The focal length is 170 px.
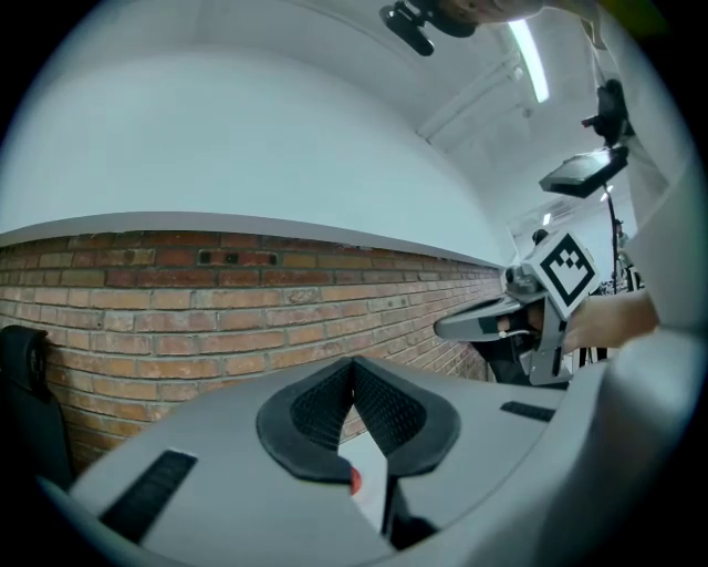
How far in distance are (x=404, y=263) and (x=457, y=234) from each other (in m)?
0.56

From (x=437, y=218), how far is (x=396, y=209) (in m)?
0.40

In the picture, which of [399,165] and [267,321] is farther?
[399,165]

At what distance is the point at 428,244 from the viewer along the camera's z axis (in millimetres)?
733

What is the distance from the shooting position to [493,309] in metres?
0.15

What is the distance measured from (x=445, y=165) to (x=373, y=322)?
1.96m

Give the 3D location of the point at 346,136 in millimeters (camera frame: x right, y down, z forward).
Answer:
(-31, -663, 625)

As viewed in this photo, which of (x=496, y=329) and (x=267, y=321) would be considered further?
(x=267, y=321)

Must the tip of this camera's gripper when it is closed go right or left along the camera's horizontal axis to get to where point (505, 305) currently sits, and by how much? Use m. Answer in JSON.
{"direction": "right", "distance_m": 0.156}

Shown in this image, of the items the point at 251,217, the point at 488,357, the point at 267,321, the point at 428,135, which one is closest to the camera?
the point at 488,357

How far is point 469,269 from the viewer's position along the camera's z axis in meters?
1.39

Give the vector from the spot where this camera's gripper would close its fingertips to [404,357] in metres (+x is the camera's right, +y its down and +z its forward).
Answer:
(0.209, 0.272, 0.552)

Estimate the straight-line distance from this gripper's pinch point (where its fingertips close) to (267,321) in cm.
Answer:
40.6

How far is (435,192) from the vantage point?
1.01 metres

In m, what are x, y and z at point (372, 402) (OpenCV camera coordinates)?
(0.011, 0.070, 0.084)

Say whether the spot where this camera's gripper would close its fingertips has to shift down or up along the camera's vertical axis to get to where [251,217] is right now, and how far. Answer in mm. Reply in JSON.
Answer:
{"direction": "up", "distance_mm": 201}

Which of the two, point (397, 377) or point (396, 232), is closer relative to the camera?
point (397, 377)

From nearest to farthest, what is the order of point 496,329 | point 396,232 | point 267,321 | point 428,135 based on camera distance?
point 496,329, point 267,321, point 396,232, point 428,135

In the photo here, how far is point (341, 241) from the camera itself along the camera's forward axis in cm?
56.5

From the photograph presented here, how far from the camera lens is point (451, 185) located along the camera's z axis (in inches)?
54.04

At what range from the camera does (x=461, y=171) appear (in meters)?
2.12

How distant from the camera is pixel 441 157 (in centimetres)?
155.8

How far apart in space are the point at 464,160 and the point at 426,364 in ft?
10.12

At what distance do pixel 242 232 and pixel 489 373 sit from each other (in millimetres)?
1960

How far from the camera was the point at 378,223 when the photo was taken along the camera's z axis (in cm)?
56.5

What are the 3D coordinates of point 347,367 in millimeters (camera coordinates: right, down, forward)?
(-4, 54, 98)

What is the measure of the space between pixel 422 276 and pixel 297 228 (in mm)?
699
